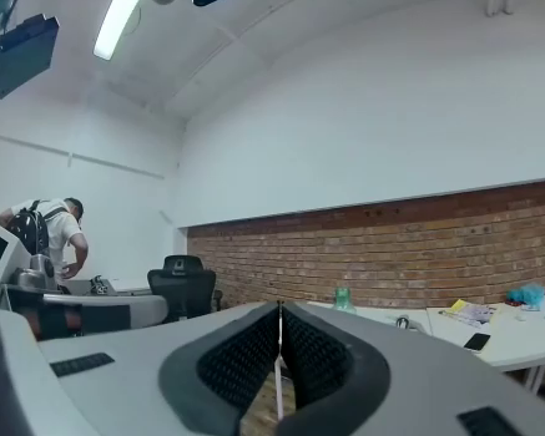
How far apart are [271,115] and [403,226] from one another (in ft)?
4.73

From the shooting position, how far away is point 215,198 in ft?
6.52

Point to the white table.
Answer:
(518, 350)

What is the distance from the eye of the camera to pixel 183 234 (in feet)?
8.49

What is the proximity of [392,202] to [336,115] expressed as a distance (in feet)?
2.43

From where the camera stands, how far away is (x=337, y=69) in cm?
124.3

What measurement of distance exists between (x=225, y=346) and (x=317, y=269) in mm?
1380

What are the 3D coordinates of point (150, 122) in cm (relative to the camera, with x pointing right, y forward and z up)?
(-179.7, 231.5, 137.8)

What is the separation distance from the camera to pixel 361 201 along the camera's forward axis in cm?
107.6

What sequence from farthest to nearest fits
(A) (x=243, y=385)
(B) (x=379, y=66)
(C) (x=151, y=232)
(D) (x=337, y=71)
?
(C) (x=151, y=232) > (D) (x=337, y=71) > (B) (x=379, y=66) > (A) (x=243, y=385)

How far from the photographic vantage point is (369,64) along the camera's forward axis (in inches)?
42.43

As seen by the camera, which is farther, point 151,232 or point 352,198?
point 151,232

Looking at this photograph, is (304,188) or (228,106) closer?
(304,188)

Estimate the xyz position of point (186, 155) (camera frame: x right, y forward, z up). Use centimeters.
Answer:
(-127.6, 257.9, 92.2)

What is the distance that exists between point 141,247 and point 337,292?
7.928 ft

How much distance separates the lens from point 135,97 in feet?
6.86

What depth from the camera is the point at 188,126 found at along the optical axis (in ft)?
8.89

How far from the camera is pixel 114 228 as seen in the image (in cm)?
191.8

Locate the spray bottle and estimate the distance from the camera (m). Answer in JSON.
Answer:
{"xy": [344, 298], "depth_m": 0.758}
